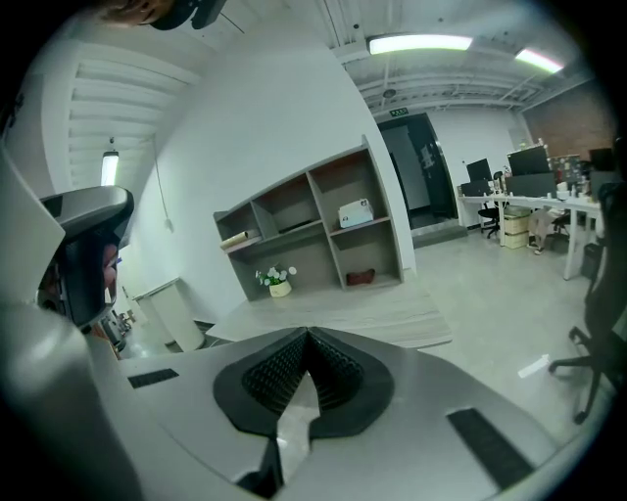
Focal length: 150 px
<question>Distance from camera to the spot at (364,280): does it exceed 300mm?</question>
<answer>yes</answer>
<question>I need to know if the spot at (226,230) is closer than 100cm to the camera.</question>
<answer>yes</answer>
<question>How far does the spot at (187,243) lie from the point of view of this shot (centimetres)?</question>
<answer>111.7cm</answer>
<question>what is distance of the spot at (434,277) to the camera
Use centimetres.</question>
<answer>148.3cm</answer>
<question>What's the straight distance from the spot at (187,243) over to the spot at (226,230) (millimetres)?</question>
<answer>705mm</answer>
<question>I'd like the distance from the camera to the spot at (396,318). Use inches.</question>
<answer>15.3in</answer>
